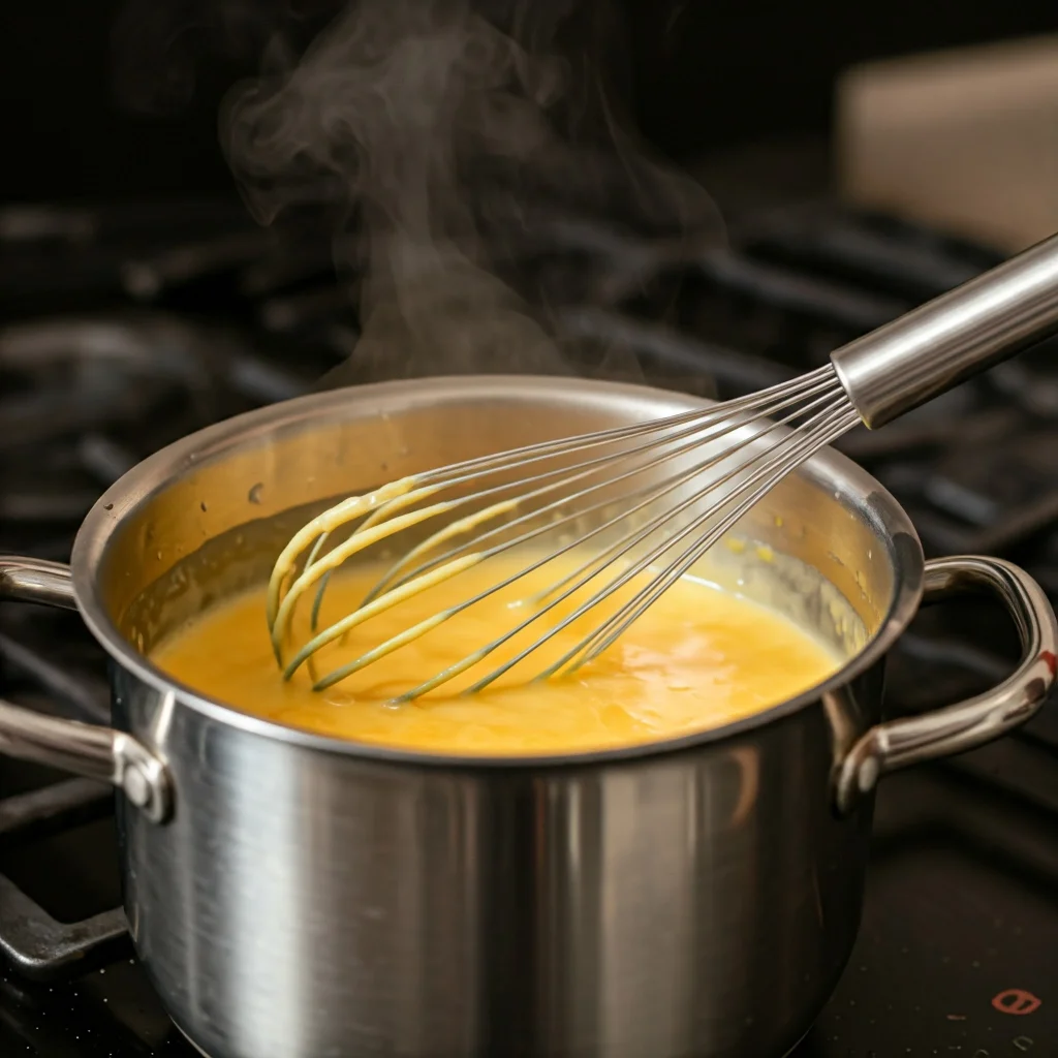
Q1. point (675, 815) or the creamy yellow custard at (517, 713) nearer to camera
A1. Point (675, 815).

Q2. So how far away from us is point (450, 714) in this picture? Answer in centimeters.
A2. 56.0cm.

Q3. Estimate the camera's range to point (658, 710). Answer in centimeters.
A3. 57.6cm.

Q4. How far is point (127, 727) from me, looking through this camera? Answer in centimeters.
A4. 47.9cm.

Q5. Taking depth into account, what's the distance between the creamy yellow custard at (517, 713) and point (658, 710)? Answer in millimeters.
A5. 36mm.

